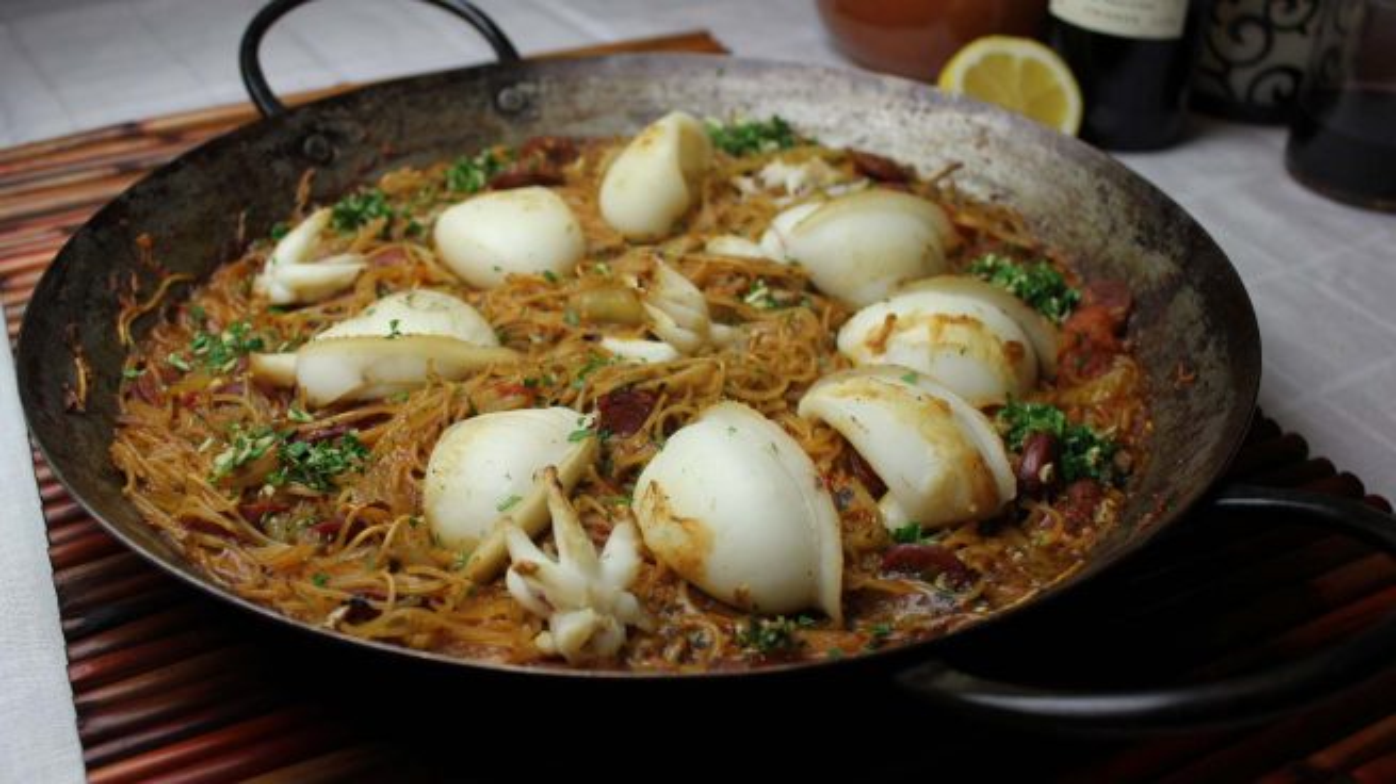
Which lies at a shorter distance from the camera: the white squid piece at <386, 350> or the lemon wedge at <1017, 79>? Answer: The white squid piece.
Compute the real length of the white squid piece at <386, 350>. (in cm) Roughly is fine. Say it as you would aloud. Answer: Eight centimetres.
